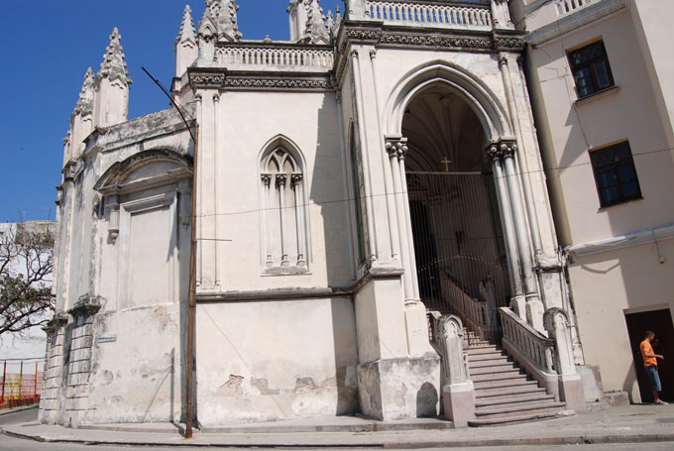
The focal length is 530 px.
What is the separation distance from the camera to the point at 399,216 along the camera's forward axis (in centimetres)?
1302

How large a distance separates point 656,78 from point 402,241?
721cm

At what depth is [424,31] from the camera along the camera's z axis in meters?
14.7

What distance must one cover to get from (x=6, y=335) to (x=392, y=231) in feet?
125

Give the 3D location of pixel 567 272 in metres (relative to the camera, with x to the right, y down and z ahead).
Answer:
(5.82, 1.18, 13.49)

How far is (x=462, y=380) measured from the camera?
35.1 ft

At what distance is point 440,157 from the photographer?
60.9 feet

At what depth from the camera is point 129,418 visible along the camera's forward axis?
15.0 metres

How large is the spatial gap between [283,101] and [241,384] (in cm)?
819

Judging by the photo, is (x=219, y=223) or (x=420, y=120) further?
(x=420, y=120)

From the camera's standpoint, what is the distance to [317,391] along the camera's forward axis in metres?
13.8

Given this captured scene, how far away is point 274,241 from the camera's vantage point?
50.0 feet

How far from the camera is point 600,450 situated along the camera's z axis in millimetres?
7383

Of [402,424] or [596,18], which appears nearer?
[402,424]

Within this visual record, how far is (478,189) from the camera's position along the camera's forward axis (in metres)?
17.3

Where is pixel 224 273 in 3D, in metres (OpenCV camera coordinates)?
(-3.03, 1.28, 14.38)

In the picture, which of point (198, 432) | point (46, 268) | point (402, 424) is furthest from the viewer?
point (46, 268)

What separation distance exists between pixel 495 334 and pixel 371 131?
6.14m

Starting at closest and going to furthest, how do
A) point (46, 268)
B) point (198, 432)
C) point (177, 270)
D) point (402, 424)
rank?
point (402, 424) → point (198, 432) → point (177, 270) → point (46, 268)

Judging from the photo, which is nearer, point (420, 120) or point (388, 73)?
point (388, 73)

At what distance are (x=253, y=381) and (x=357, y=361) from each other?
2725 mm

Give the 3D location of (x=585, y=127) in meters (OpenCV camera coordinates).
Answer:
(6.47, -2.56, 13.93)

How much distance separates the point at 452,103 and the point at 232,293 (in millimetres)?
9337
